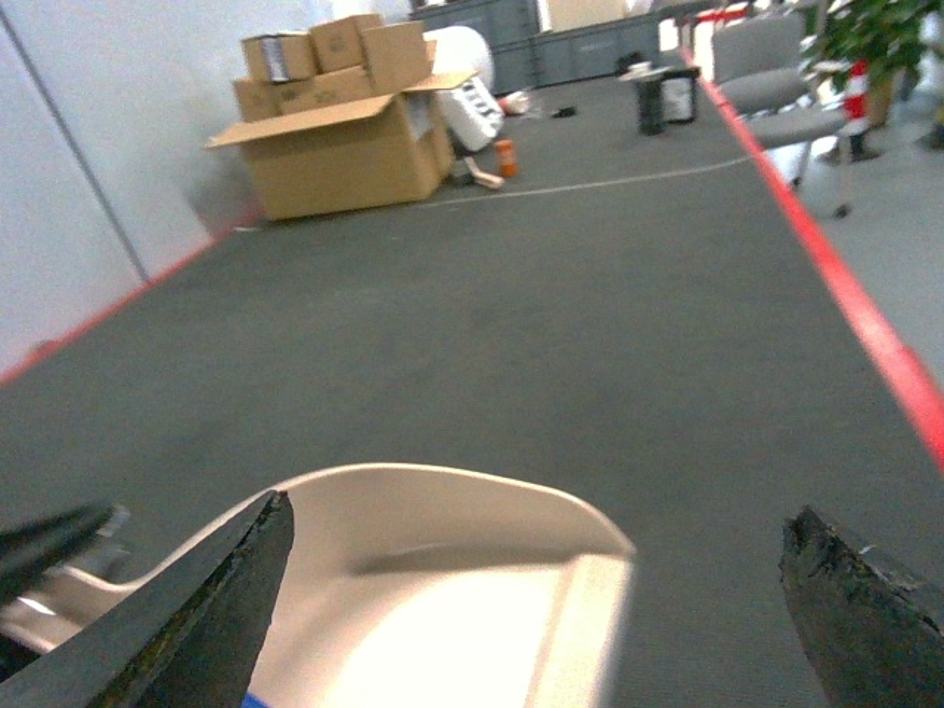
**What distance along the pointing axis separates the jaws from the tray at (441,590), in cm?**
10.1 centimetres.

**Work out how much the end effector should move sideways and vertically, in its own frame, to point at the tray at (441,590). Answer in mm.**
Left: 29 millimetres, down: 147 millimetres.

